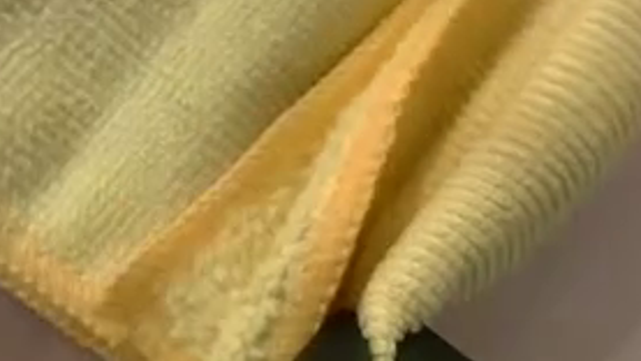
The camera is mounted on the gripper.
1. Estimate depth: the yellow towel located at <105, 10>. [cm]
It's 10.7 cm away.
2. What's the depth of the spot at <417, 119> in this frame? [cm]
That's 10.9 cm.
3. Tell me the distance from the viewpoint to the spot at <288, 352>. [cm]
It's 10.0 cm away.
